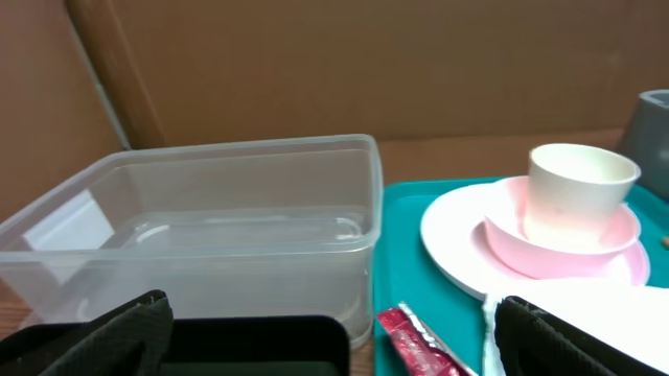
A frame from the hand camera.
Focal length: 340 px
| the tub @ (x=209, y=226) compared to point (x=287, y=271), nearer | point (x=287, y=271) |
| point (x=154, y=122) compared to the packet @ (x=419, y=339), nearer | packet @ (x=419, y=339) |
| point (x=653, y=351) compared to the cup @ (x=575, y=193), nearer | point (x=653, y=351) |
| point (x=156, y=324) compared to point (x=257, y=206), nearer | point (x=156, y=324) |
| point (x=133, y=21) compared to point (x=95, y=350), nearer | point (x=95, y=350) |
